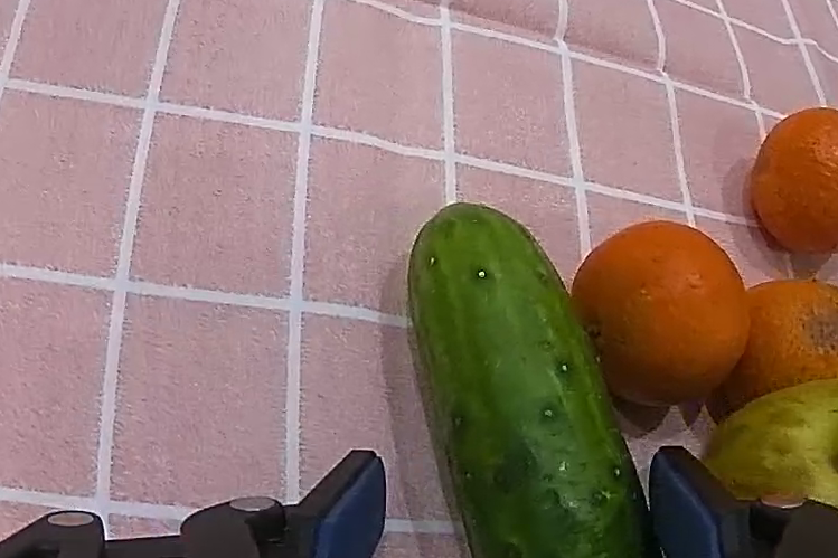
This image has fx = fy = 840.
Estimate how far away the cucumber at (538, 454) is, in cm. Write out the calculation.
True size ~ 3.5 cm
Edges: (445, 480), (619, 432)
Apparent size = sqrt((619 - 445)**2 + (480 - 432)**2) = 180 px
Depth = focal length * true size / apparent size = 840 * 3.5 / 180 = 16.3 cm
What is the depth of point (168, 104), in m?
0.184
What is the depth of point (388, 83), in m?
0.216
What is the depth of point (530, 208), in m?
0.220
